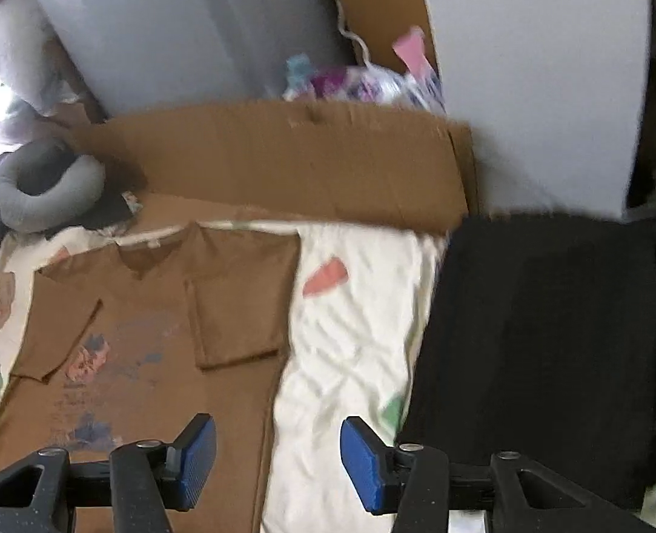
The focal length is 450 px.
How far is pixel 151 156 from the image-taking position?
0.879 m

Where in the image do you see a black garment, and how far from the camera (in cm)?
[533, 344], 40.4 cm

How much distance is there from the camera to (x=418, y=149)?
0.519 metres

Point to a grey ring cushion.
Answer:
[42, 187]

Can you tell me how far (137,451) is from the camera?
0.083 metres

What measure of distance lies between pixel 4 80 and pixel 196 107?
1.627 feet

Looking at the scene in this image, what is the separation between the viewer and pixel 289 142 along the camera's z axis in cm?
66.7

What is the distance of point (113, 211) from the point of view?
0.916 metres

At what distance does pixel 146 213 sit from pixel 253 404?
0.582 metres

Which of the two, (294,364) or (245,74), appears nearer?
(294,364)

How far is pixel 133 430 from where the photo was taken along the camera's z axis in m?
0.557

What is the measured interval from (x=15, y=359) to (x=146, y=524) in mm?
864

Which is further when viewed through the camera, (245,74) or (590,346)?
(245,74)

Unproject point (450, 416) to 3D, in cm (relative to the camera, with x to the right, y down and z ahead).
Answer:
(11.9, 14.0, 40.5)

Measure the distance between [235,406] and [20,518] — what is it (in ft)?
1.708

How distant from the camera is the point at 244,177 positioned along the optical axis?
78.7 centimetres

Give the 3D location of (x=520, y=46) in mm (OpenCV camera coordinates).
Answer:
(199, -230, 397)

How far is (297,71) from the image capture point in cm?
68.6

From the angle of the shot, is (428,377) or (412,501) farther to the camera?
(428,377)
